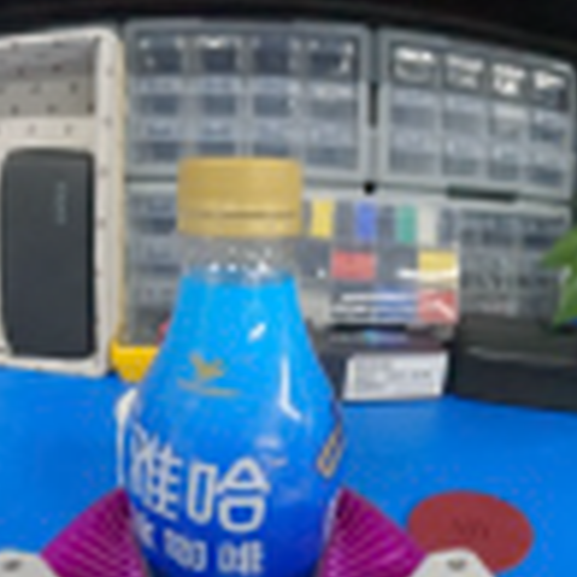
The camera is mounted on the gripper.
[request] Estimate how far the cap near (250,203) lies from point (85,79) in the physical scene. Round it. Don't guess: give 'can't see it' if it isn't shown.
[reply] 20 in
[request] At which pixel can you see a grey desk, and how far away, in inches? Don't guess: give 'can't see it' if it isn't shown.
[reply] can't see it
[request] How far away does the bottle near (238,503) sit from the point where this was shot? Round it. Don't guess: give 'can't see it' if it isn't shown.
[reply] 4 in
